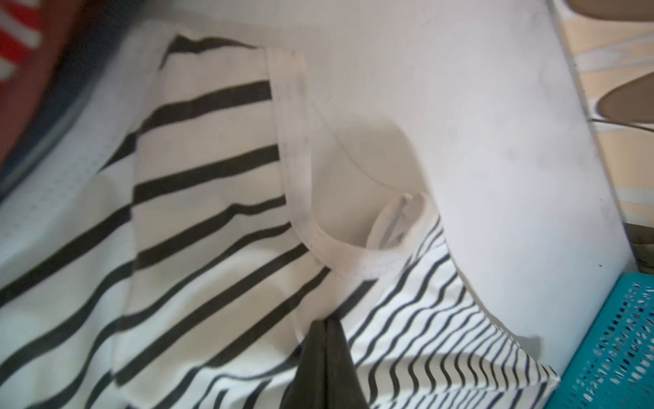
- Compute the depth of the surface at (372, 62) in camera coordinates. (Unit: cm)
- ~10.5 cm
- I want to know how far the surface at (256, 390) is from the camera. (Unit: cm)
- ~11.6 cm
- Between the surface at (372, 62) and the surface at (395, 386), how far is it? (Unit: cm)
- ~18.7 cm
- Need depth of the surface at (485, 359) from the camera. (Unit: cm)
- ~21.2 cm
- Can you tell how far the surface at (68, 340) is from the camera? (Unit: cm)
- ~7.7 cm
